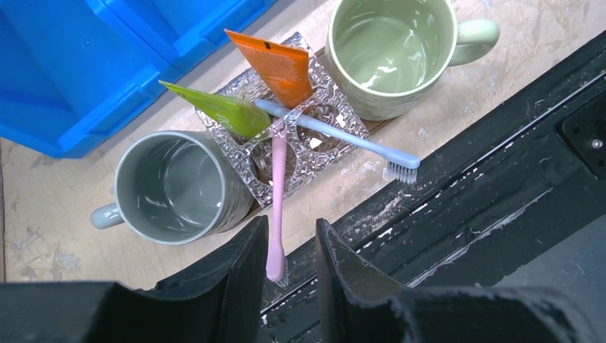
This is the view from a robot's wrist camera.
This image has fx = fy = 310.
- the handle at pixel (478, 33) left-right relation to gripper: right
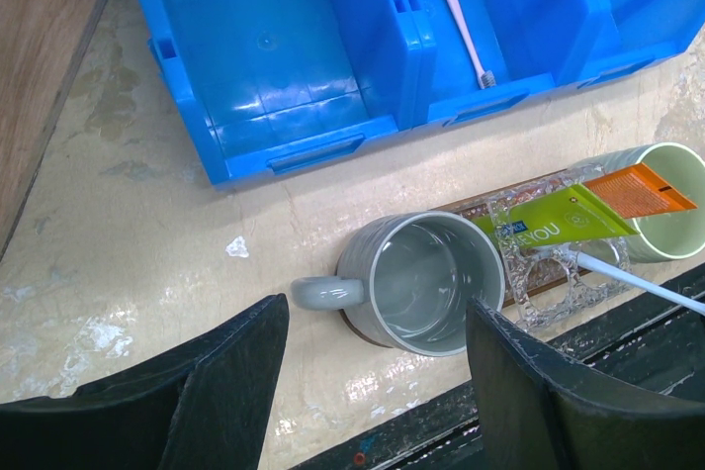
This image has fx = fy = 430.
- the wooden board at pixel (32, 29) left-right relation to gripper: left
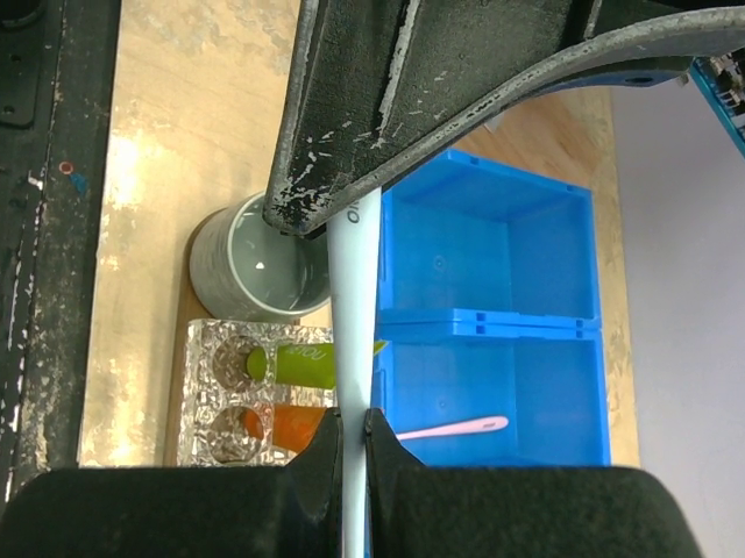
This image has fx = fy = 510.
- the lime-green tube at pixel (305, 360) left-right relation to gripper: left
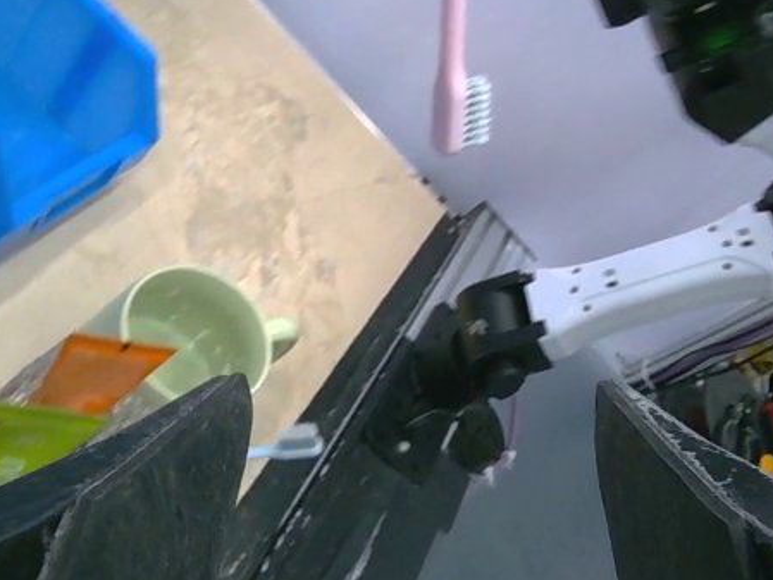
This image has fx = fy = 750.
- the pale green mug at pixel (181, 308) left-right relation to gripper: left
